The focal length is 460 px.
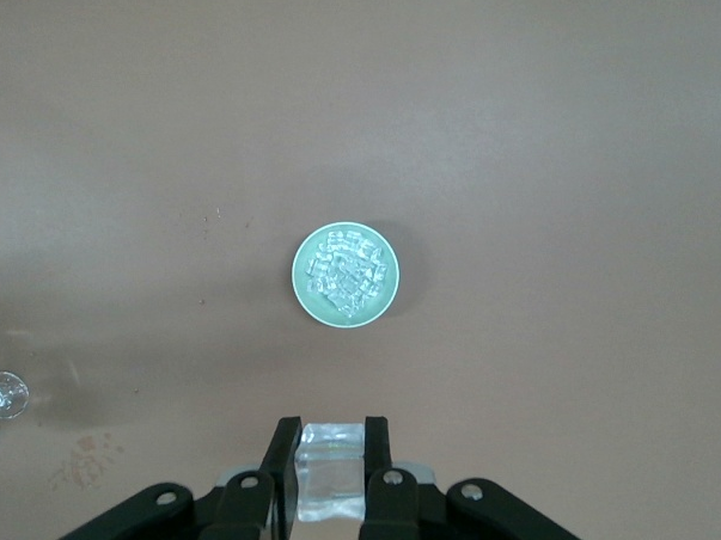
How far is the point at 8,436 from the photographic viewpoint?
0.666m

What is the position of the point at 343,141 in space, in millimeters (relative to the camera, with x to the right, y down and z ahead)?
(-22, -168, 606)

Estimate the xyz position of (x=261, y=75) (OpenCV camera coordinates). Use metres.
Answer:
(-0.128, -0.250, 0.595)

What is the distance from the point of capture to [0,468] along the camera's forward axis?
673 mm

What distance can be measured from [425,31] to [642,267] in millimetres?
425

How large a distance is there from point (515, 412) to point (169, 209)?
556 millimetres

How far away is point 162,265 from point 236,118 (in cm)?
22.2

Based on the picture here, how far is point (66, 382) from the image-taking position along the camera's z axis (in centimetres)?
65.5

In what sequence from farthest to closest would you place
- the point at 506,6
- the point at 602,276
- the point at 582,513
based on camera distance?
1. the point at 582,513
2. the point at 602,276
3. the point at 506,6

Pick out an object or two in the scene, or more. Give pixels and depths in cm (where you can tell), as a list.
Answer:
- ice bowl (346, 277): 60.1 cm
- clear ice cube (331, 470)

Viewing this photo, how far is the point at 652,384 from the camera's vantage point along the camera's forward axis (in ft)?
2.112

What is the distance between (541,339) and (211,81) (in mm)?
560

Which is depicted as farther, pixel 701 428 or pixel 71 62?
pixel 701 428

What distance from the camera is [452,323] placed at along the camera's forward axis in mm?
635

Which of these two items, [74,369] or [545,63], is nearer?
[545,63]

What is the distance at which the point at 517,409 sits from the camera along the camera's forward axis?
650mm

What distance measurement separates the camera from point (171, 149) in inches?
23.98

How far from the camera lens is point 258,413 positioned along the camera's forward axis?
0.657 m
